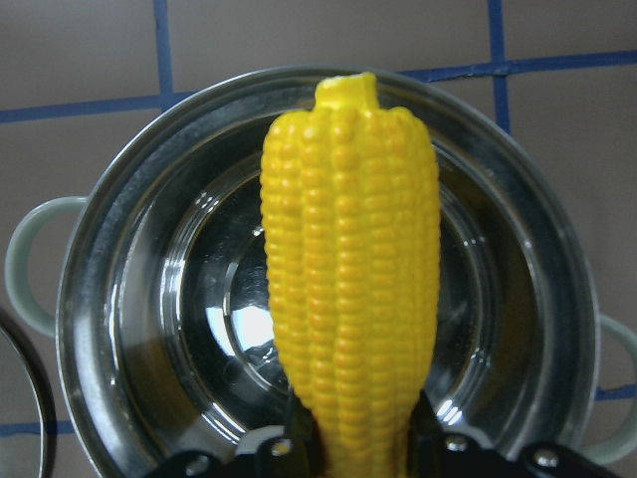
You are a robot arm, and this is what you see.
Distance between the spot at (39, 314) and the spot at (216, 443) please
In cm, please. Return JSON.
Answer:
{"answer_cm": 11.7}
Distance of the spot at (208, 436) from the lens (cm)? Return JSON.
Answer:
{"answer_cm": 26.0}
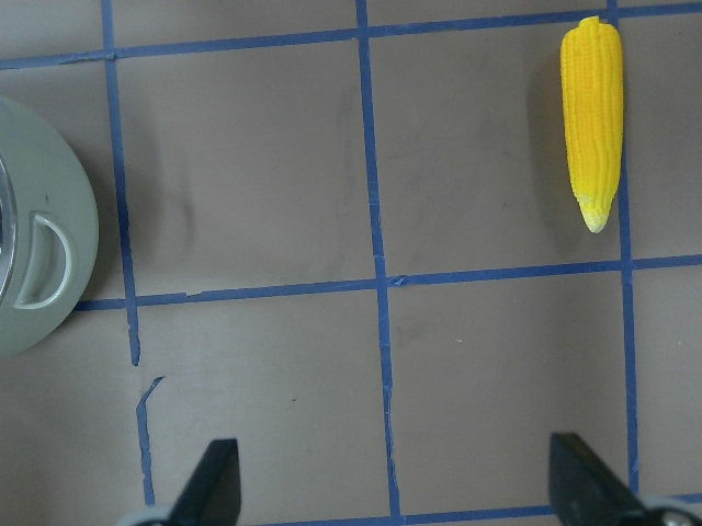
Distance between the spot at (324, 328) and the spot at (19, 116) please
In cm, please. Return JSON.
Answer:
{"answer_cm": 31.5}
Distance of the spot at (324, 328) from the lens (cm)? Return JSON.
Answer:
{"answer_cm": 49.9}
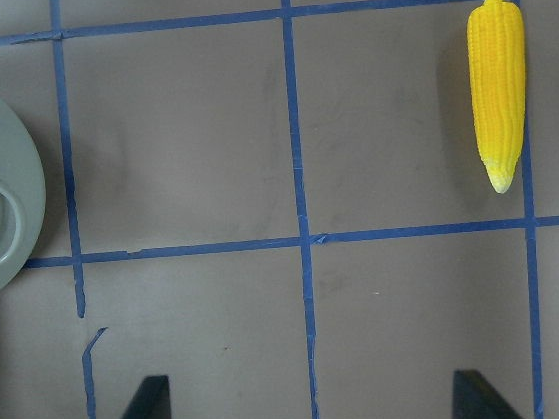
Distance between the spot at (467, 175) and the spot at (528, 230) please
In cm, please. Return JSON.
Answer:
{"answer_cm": 8.8}
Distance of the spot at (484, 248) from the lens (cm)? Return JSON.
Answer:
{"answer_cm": 49.3}
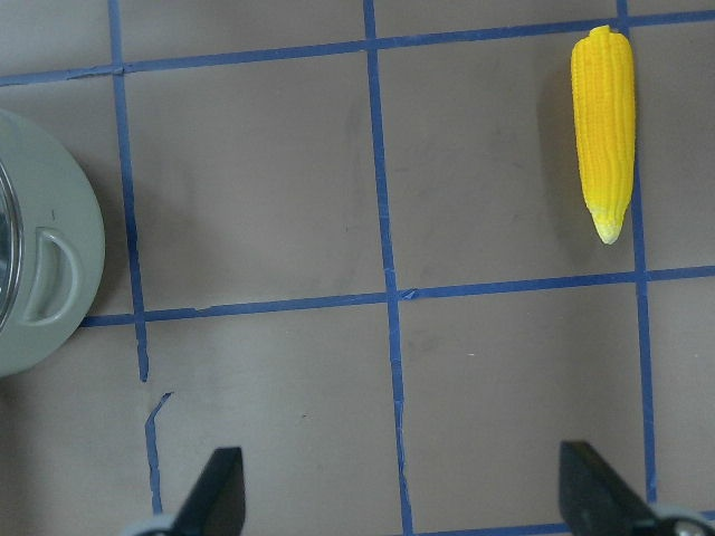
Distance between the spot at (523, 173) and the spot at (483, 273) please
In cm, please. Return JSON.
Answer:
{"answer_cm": 10.1}
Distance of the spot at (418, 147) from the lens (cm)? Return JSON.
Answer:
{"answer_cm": 48.9}
